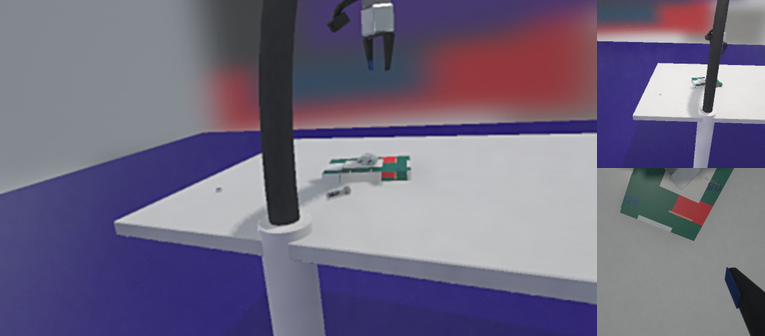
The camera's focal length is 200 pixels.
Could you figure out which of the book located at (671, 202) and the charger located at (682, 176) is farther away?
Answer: The book
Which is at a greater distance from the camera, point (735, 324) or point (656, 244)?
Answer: Point (735, 324)
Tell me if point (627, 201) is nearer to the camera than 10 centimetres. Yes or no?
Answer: No
